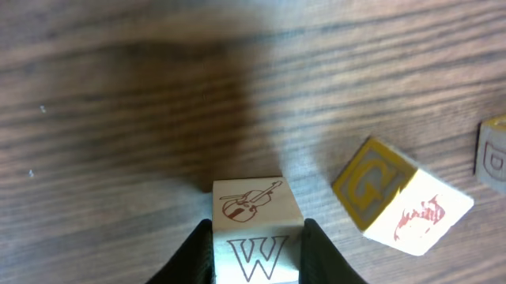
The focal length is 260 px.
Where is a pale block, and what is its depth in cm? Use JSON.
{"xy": [491, 155], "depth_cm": 11.1}
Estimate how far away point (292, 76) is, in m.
0.094
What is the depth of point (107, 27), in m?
0.081
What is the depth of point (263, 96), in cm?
9.6
